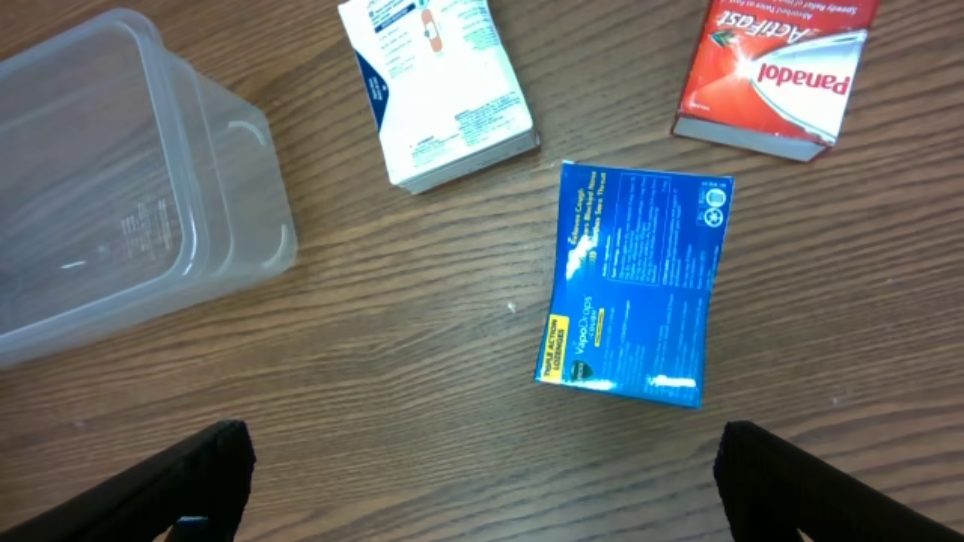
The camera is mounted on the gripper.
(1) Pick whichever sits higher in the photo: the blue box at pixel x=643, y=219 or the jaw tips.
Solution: the blue box at pixel x=643, y=219
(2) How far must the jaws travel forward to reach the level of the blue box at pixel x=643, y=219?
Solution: 15 centimetres
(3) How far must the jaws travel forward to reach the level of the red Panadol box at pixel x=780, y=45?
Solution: 18 centimetres
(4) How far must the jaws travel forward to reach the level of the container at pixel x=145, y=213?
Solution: 25 centimetres
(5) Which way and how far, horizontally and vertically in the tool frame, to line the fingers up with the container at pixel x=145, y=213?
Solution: 23 centimetres left, 3 centimetres down
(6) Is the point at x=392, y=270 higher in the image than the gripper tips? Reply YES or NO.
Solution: YES
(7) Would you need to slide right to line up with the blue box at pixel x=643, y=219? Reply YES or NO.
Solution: YES
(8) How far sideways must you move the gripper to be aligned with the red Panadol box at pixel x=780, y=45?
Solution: 14 centimetres right
